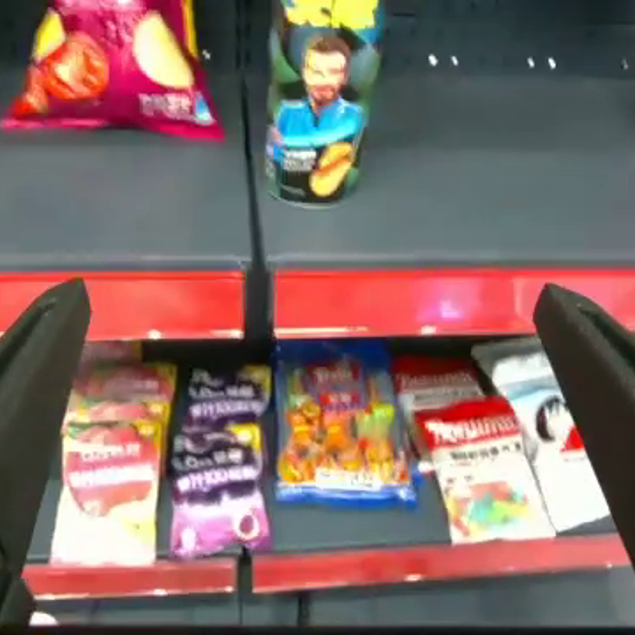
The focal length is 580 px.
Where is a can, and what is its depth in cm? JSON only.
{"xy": [327, 32], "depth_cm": 31.0}
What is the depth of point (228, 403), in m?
0.74
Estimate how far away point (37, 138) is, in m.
0.44
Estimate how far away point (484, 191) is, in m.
0.41
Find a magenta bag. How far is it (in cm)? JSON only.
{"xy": [115, 73], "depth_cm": 41.3}
